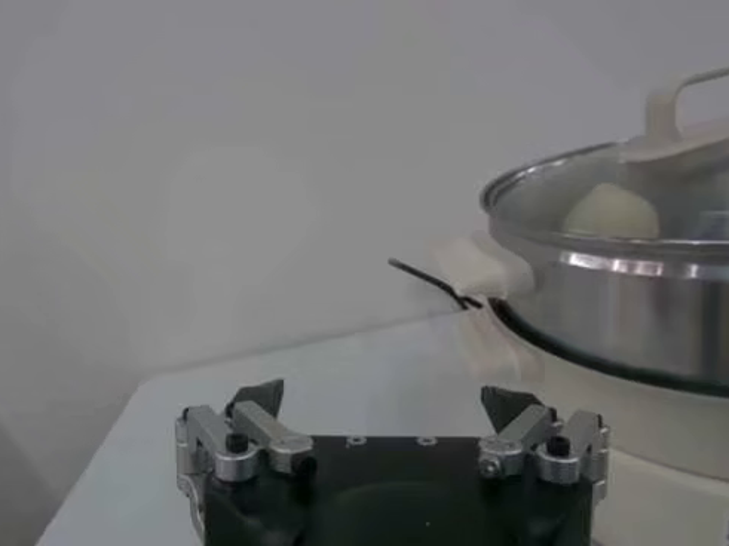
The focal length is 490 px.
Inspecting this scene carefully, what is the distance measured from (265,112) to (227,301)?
25.1 cm

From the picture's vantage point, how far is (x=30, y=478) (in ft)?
2.308

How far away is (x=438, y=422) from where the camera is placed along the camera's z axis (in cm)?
48.3

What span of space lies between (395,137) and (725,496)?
485 millimetres

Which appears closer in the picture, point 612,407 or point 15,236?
point 612,407

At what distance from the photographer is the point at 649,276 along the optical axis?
22.3 cm

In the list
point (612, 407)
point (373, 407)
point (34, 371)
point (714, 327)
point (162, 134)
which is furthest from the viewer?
point (34, 371)

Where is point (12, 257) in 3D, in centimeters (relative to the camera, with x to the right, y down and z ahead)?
(-44.4, -2.0, 60.5)

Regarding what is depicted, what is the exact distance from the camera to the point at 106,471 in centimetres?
50.0

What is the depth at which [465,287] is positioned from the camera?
0.948 feet

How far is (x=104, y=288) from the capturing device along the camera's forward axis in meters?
0.631

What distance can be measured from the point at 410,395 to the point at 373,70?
1.249 feet

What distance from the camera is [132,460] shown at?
19.95 inches

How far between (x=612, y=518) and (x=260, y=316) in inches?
19.02

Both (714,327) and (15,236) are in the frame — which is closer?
(714,327)

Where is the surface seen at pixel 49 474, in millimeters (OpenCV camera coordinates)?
(-464, 296, 704)

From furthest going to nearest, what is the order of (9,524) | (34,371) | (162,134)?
(9,524) → (34,371) → (162,134)

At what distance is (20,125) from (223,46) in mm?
256

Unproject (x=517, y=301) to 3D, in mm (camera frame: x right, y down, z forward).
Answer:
(95, 18, 306)

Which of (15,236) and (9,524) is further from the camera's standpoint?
(9,524)

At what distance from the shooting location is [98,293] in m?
0.632

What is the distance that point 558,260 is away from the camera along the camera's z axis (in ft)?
0.843

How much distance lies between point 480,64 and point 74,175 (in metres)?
0.508
